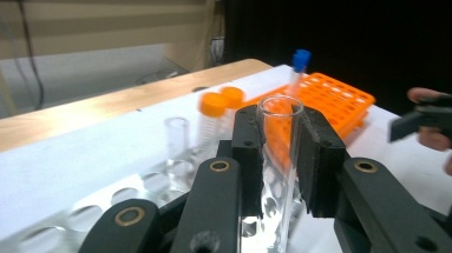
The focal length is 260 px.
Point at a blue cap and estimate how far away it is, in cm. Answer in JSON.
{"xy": [301, 58], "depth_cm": 31.4}
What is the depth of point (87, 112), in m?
0.393
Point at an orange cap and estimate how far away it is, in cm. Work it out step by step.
Position in the image: (213, 106)
Opposite edges: (200, 100), (224, 108)
Size in pixels = √((224 − 200)² + (108 − 100)²) = 25 px
Physical size ≈ 1.9 cm
Depth = focal length × physical size ÷ size in pixels = 260 × 1.9 ÷ 25 = 19.8 cm
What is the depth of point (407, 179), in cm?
35.8
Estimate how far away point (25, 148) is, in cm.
28.6
